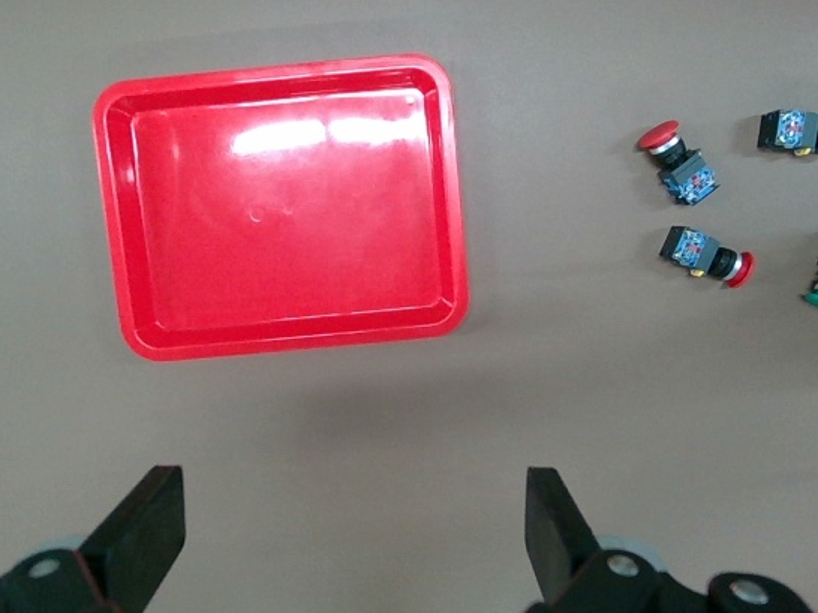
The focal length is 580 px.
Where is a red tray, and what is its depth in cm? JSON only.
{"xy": [119, 225], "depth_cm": 54.1}
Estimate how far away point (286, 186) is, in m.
0.567
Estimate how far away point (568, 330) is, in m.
0.584
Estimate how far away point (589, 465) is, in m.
0.598
